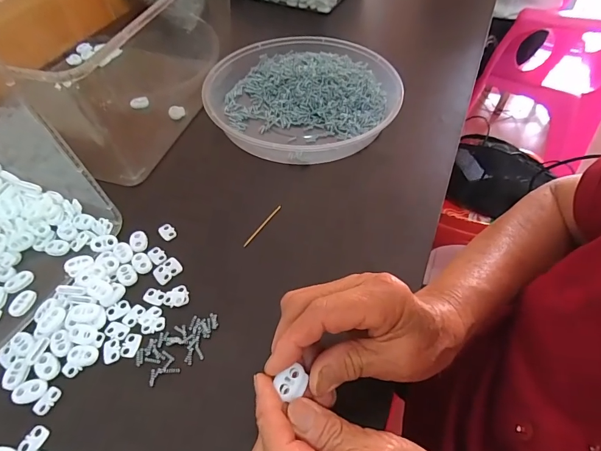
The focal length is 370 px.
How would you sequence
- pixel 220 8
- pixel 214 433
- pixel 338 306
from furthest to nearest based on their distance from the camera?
1. pixel 220 8
2. pixel 214 433
3. pixel 338 306

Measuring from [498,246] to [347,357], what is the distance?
16.8cm

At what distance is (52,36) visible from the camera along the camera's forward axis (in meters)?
0.57

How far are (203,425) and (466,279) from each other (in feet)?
0.71

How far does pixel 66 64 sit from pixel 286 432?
61.3cm

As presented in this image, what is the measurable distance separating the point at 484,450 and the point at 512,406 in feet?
0.15

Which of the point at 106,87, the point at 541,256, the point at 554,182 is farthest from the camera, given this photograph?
the point at 106,87

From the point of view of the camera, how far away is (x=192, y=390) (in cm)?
27.7

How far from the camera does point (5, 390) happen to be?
279 mm

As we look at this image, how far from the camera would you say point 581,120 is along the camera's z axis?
3.742ft

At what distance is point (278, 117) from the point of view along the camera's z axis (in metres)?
0.47

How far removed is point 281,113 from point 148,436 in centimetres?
36.2

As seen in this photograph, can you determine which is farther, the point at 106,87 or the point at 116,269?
the point at 106,87

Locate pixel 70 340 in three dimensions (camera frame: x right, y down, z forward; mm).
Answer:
(-179, 90, 297)

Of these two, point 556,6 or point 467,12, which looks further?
point 556,6

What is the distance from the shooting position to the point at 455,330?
0.24 metres

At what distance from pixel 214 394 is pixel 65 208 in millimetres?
233

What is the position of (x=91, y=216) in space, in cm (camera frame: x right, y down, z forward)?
(-20.0, -0.8, 36.4)

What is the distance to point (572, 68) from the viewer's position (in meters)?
1.31

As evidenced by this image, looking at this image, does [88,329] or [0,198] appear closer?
[88,329]

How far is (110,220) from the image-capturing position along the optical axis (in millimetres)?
363

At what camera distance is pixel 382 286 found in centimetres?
21.4

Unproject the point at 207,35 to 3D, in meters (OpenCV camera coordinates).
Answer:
(-0.141, -0.289, 0.574)
